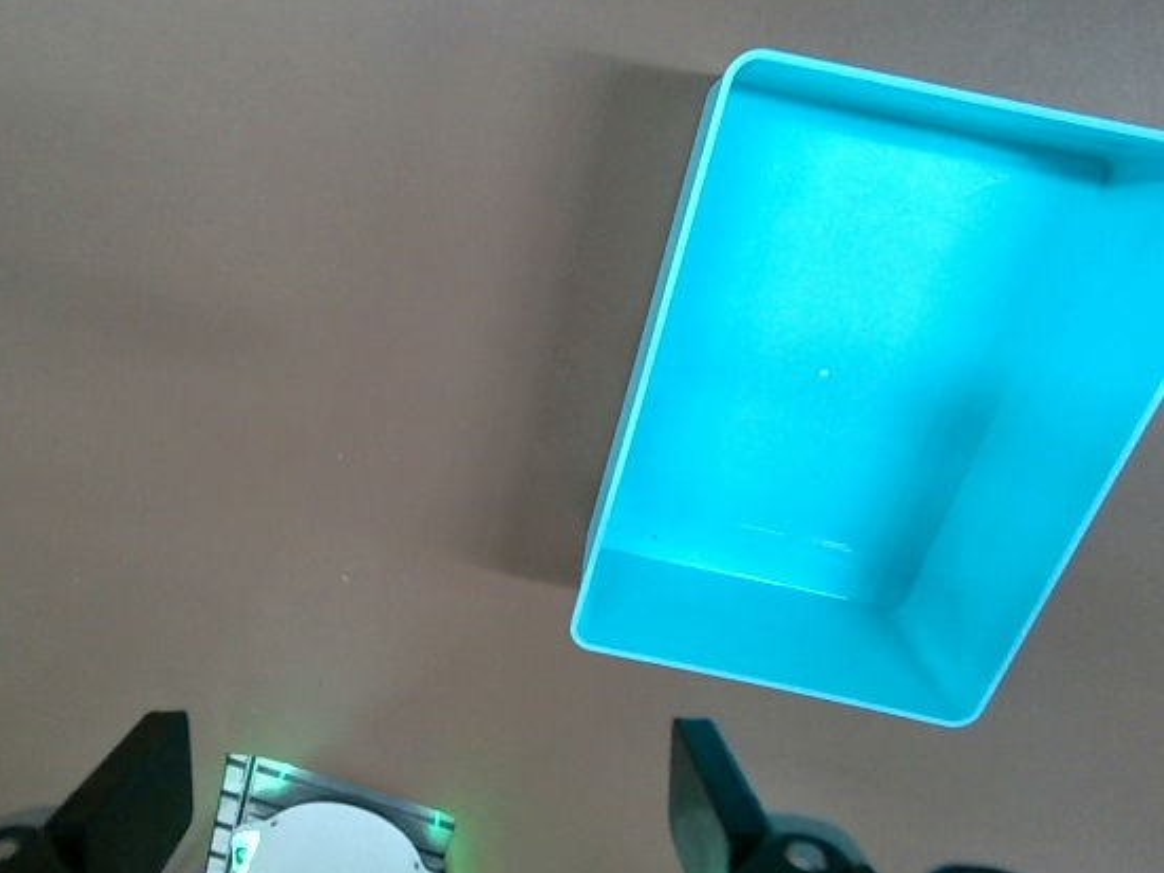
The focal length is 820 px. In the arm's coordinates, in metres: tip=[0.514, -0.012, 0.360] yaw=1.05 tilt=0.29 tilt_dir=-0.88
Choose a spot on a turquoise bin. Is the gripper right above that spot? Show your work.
Turquoise bin: at (898, 370)
Spot straight below the gripper: (531, 307)
Error right in the image ≈ 0.224 m
Error up in the image ≈ -0.034 m
Image right, in the arm's axes = (cos(yaw), sin(yaw)) = (cos(1.05), sin(1.05)) = (0.498, 0.867)
Image up, in the arm's axes = (-sin(yaw), cos(yaw)) = (-0.867, 0.498)
Move = error right * image right + error up * image up = 0.224 * (0.498, 0.867) + (-0.034) * (-0.867, 0.498) = (0.141, 0.177) m
Target = tip + move = (0.514, -0.012) + (0.141, 0.177) = (0.655, 0.165) m
Distance to move = sqrt(0.141^2 + 0.177^2) = 0.226 m
Lined up (within 0.02 m)? 0.226 >= 0.02, so no
